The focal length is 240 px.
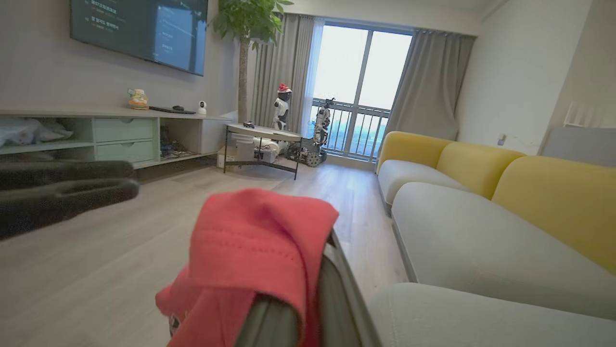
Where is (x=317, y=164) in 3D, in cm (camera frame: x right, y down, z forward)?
(14.3, -11.9, 337.4)

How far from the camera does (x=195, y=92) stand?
2.507 m

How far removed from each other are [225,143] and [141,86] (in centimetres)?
79.4

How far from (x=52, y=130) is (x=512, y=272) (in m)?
1.971

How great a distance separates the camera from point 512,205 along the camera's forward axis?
1.343m

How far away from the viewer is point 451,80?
3.273 m

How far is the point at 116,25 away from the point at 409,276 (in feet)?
7.822

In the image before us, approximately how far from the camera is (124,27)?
1.636 metres

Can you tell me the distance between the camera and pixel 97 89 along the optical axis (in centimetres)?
157.8

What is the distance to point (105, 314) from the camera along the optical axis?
69.7 centimetres

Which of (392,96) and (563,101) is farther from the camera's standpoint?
(392,96)

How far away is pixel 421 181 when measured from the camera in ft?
5.672

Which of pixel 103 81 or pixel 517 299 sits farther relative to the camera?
pixel 103 81

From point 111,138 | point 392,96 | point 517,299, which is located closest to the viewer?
point 517,299

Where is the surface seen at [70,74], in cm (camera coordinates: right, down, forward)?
(-146.0, -60.7, 141.6)

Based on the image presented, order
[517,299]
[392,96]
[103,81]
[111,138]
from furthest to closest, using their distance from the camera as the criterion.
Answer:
[392,96] > [103,81] > [111,138] > [517,299]

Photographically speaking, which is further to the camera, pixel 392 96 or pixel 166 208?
pixel 392 96

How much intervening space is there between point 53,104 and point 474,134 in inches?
139.94

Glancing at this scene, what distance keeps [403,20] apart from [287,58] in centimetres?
175.2

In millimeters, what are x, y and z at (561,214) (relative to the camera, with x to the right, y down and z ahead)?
(1103, 178, 996)

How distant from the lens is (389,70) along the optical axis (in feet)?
11.801

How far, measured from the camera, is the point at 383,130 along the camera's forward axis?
3.744 meters

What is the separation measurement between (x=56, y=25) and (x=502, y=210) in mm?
2657
